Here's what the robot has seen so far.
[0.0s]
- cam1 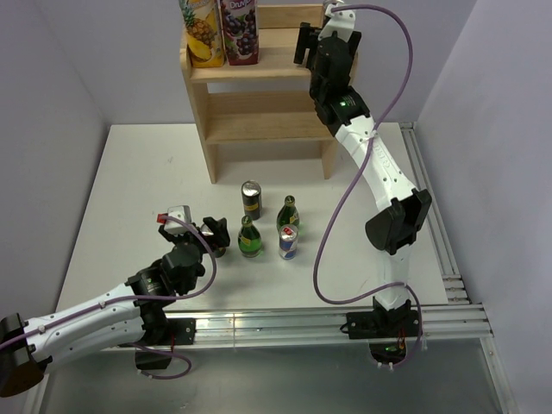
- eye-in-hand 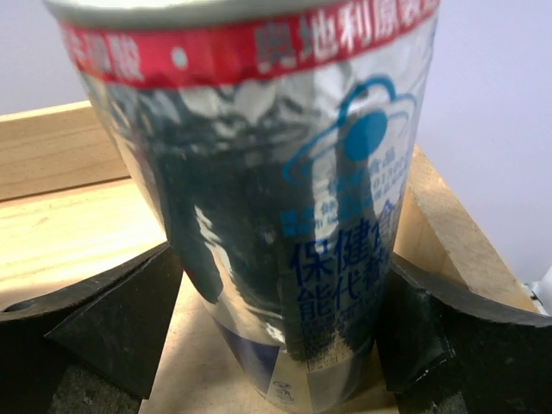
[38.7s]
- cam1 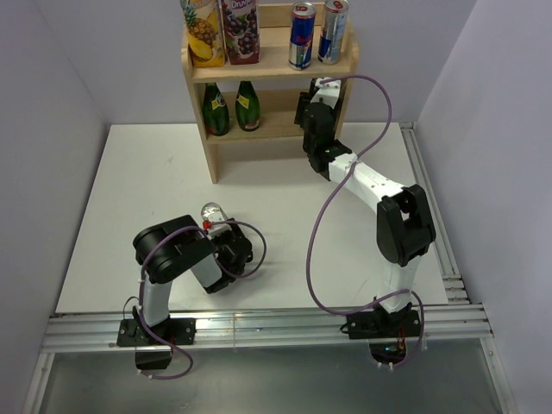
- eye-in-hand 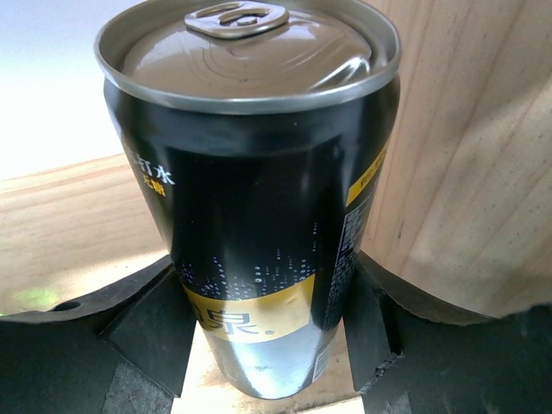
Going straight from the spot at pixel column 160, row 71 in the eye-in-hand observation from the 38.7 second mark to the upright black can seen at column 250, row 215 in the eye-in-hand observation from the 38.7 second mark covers 0.031m.
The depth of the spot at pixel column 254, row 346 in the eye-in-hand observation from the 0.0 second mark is 0.092m.
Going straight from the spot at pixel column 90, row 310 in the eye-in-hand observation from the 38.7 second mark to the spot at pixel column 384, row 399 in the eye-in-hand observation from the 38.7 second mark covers 0.068m.
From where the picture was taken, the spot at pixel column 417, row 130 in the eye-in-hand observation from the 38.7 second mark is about 0.120m away.
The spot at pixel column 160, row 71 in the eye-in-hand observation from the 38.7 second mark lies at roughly 0.062m from the camera.
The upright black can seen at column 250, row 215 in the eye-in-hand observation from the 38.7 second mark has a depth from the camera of 0.062m.
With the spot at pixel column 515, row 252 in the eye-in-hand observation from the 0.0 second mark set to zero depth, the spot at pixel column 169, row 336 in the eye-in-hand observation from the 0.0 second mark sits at -0.382m.
